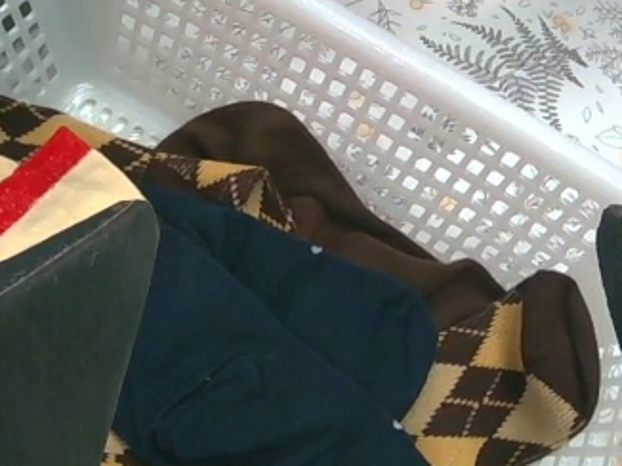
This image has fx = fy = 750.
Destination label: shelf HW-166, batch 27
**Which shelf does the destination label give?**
The destination label gives shelf HW-166.

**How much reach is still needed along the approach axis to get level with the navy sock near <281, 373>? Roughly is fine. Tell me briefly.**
4 cm.

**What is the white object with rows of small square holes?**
It is a white basket with perforated sides.

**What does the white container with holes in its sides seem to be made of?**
Plastic

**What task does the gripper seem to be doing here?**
It seems to be handling socks or other clothing items in a basket, perhaps to sort them or pick them up.

